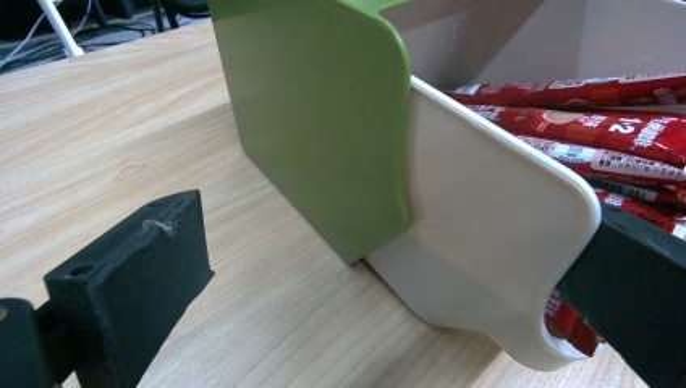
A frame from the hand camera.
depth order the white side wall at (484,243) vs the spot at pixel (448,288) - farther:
The spot at pixel (448,288)
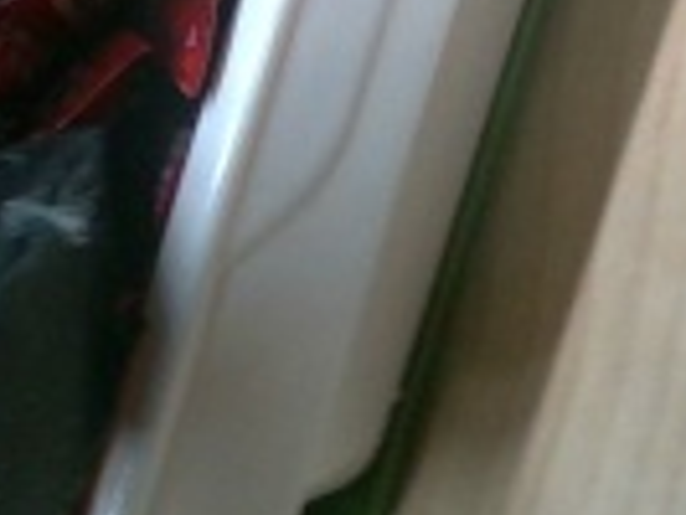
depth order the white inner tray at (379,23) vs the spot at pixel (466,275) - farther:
The spot at pixel (466,275)
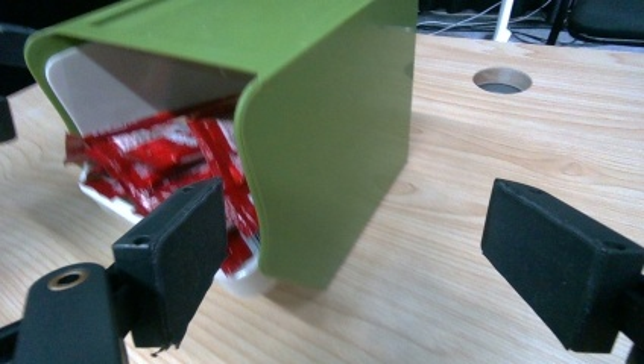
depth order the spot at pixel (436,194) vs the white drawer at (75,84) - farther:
The spot at pixel (436,194)
